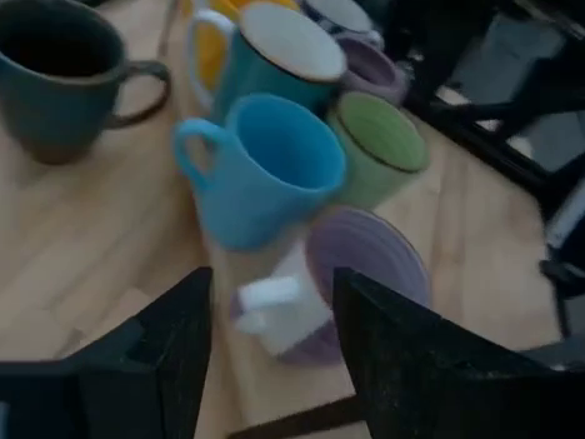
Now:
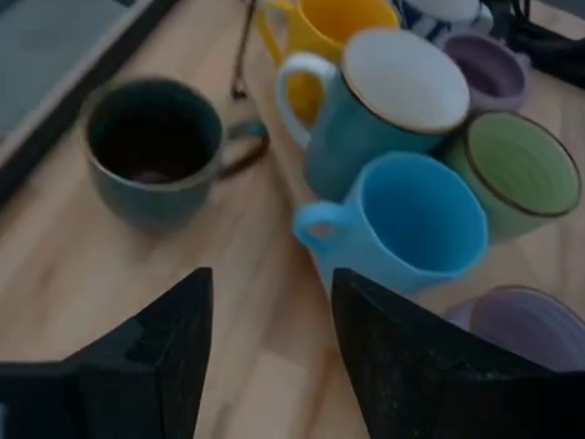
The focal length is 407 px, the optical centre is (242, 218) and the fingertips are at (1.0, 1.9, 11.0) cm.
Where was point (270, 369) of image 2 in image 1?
[131, 304]
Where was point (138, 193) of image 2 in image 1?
[31, 79]
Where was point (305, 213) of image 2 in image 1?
[183, 124]
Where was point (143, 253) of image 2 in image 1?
[27, 178]
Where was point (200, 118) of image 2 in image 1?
[104, 36]
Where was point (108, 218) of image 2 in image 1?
out of view
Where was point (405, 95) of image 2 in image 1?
[291, 50]
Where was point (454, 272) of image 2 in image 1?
[313, 189]
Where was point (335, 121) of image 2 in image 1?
[230, 69]
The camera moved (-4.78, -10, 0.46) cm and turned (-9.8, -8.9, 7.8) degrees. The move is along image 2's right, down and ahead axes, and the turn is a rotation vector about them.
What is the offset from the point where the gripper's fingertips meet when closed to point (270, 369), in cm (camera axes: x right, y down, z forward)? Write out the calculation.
Match in image 1: (131, 304)
Lens distortion: small
Corrected for the turn = (131, 304) rotated by (9.8, 8.9, -7.8) degrees = (206, 241)
Parallax in y = 241 - 369 = -128 px
Pixels from centre = 241 - 218 = 23 px
Depth = (focal length · move down - pixels from centre · move ahead) / parallax = (407 · (-10) - 23 · 0.46) / (-128) = (-4070 - 10.58) / (-128) = -4080.58 / (-128) = 31.9 cm
Right of the camera = (x - centre x) · depth / focal length = (270 - 242) · 31.9 / 407 = 2.2 cm
Down from the camera = (y - centre y) · depth / focal length = (369 - 218) · 31.9 / 407 = 11.8 cm
Offset = (right, down, depth) - fingertips = (2.2, 11.8, 31.9) - (1.0, 1.9, 11.0) = (1.2, 9.9, 20.9) cm
If I closed now, would that point be between the fingertips? no
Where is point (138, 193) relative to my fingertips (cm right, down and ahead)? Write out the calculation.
Match in image 1: (31, 79)
Lens distortion: small
Corrected for the turn = (31, 79) rotated by (9.8, 8.9, -7.8) degrees = (74, 36)
Parallax in y = 36 - 193 = -157 px
Pixels from centre = 36 - 218 = -182 px
Depth = (focal length · move down - pixels from centre · move ahead) / parallax = (407 · (-10) - (-182) · 0.46) / (-157) = (-4070 - (-83.72)) / (-157) = -3986.28 / (-157) = 25.4 cm
Right of the camera = (x - centre x) · depth / focal length = (138 - 242) · 25.4 / 407 = -6.5 cm
Down from the camera = (y - centre y) · depth / focal length = (193 - 218) · 25.4 / 407 = -1.6 cm
Offset = (right, down, depth) - fingertips = (-6.5, -1.6, 25.4) - (1.0, 1.9, 11.0) = (-7.5, -3.5, 14.4) cm
If I closed now, would that point be between the fingertips? no
